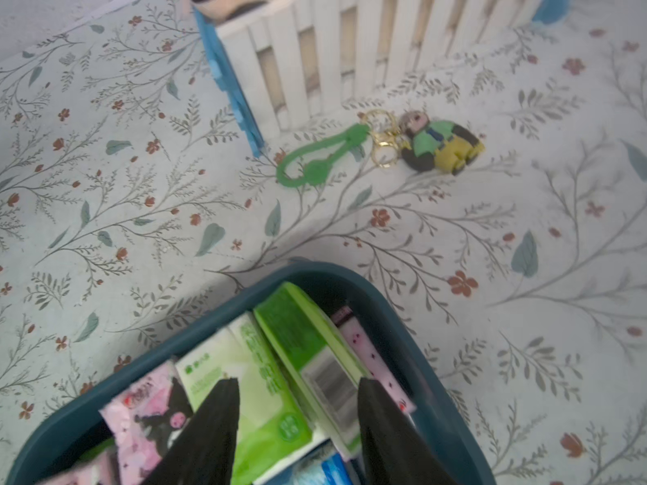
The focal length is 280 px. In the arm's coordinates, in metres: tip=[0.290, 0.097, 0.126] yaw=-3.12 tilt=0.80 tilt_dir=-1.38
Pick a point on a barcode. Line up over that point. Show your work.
Barcode: pixel (334, 385)
Spot straight below the gripper: (311, 382)
Offset right in the image ~ 0.011 m
Offset up in the image ~ 0.000 m
Image right, in the arm's axes = (cos(yaw), sin(yaw)) = (cos(-3.12), sin(-3.12)) = (-1.000, -0.022)
Image up, in the arm's axes = (-sin(yaw), cos(yaw)) = (0.022, -1.000)
Move = offset right * image right + offset up * image up = 0.011 * (-1.000, -0.022) + 0.000 * (0.022, -1.000) = (-0.011, 0.000) m
Goal = tip + move = (0.290, 0.097) + (-0.011, 0.000) = (0.279, 0.097) m
Distance to move = sqrt((-0.011)**2 + 0.000**2) = 0.011 m
Already lined up (within 0.02 m)? 0.011 < 0.02, so yes
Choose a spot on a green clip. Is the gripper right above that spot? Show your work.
Green clip: pixel (315, 164)
Spot straight below the gripper: (311, 382)
Offset right in the image ~ -0.005 m
Offset up in the image ~ 0.158 m
Image right, in the arm's axes = (cos(yaw), sin(yaw)) = (cos(-3.12), sin(-3.12)) = (-1.000, -0.022)
Image up, in the arm's axes = (-sin(yaw), cos(yaw)) = (0.022, -1.000)
Move = offset right * image right + offset up * image up = -0.005 * (-1.000, -0.022) + 0.158 * (0.022, -1.000) = (0.008, -0.158) m
Goal = tip + move = (0.290, 0.097) + (0.008, -0.158) = (0.298, -0.061) m
Distance to move = sqrt(0.008**2 + (-0.158)**2) = 0.158 m
Lined up (within 0.02 m)? 0.158 >= 0.02, so no
